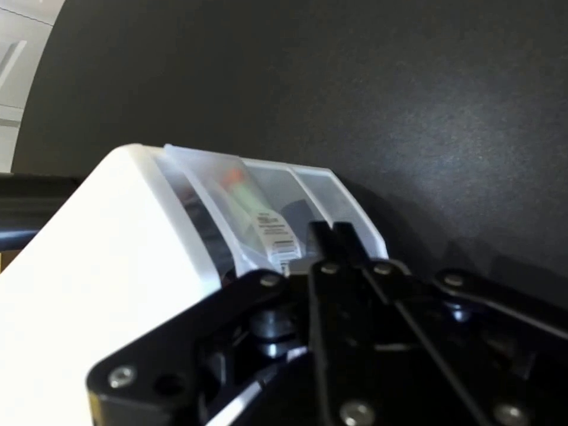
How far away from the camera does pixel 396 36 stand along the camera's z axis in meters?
0.289

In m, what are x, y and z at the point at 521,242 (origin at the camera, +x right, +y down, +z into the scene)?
(0.132, 0.016, 0.253)

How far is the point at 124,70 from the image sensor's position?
443 millimetres

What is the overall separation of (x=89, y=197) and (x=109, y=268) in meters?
0.033

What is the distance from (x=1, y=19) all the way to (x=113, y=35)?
1.410m

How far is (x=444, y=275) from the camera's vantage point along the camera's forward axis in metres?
0.130

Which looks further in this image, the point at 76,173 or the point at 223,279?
the point at 76,173

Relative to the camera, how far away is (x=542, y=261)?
24.8cm

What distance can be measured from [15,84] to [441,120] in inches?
76.47

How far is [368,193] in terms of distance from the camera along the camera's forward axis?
301 mm

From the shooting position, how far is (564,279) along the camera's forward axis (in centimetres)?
24.2

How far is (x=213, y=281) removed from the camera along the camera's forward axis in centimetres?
15.3

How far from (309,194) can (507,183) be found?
0.365 ft

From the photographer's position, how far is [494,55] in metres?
0.258

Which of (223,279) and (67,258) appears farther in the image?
(67,258)

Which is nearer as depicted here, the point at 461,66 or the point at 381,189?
the point at 461,66

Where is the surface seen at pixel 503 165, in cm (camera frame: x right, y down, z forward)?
(12.4, -2.7, 25.7)

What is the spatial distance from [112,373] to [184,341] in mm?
16

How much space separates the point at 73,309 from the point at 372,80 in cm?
23.1

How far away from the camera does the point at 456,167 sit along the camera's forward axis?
27.1cm

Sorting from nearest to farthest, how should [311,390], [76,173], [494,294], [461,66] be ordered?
[311,390]
[494,294]
[461,66]
[76,173]

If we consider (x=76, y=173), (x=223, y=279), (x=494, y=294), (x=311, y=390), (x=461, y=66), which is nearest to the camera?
(x=311, y=390)

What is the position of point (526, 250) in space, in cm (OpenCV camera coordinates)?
(13.4, 2.1, 25.1)
